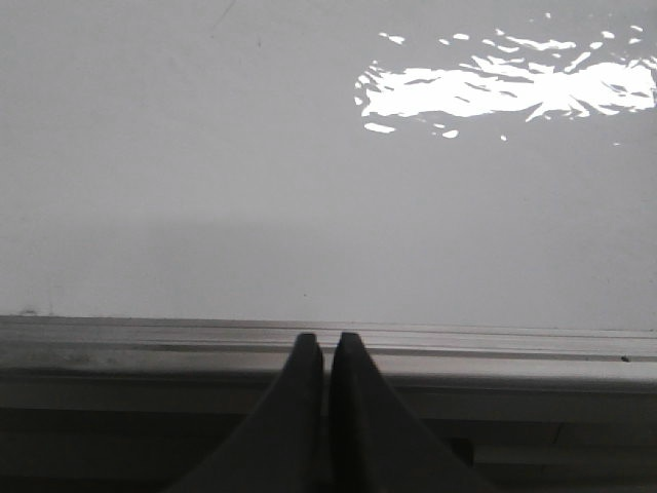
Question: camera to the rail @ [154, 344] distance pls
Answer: ~17.0cm

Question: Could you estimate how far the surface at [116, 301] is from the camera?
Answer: ~18.6cm

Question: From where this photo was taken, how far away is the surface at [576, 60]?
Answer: ~20.0cm

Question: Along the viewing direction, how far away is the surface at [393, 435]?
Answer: ~7.4cm

